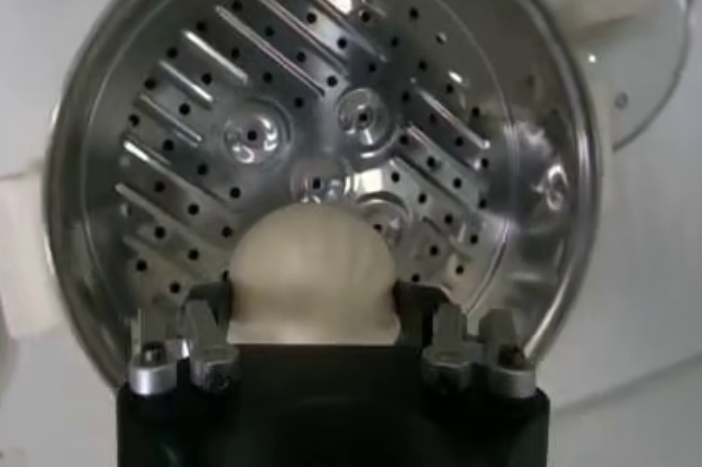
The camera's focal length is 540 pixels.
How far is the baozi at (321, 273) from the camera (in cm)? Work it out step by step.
Physical size ≈ 7.1 cm
Edges: (228, 273), (395, 273)
Size in the image = 395 − 228 = 167 px
Distance from the camera = focal length × physical size / size in the image = 540 × 7.1 / 167 = 23.0 cm
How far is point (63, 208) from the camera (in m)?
0.25
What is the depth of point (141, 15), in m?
0.28
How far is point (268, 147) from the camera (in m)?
0.33
